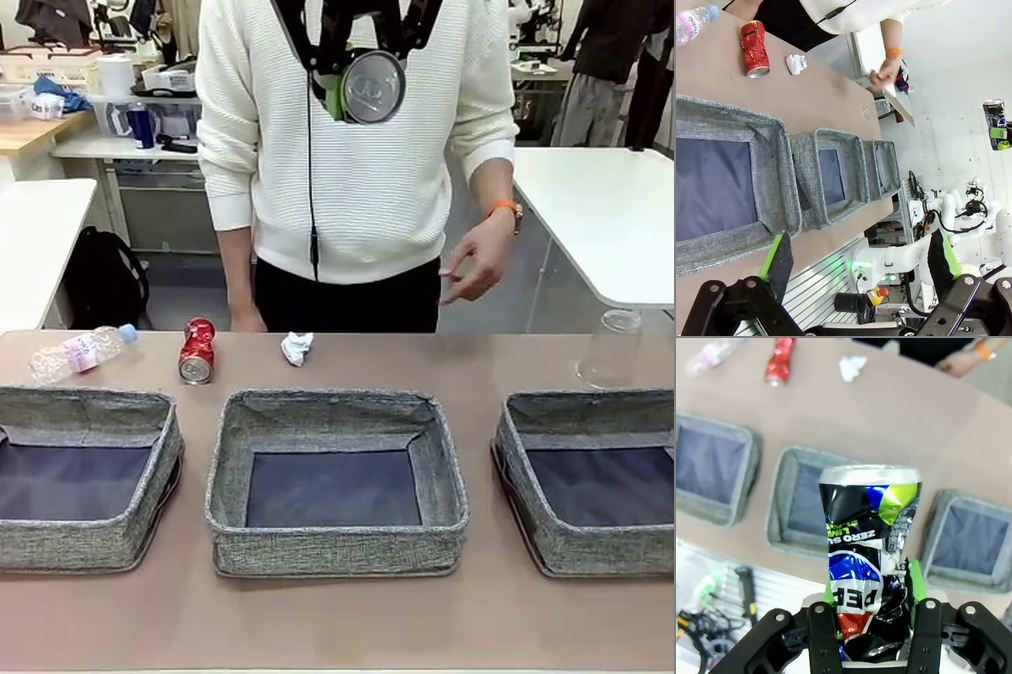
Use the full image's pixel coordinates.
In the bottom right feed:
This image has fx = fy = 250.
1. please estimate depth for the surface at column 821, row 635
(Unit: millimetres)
91 millimetres
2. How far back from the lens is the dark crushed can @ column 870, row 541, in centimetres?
10.1 centimetres
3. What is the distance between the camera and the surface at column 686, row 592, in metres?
0.634 metres
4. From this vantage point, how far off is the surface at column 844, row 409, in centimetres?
56.1 centimetres
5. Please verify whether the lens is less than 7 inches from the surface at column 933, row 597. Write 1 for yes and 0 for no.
1
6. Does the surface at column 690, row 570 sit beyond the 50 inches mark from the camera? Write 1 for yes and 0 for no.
0
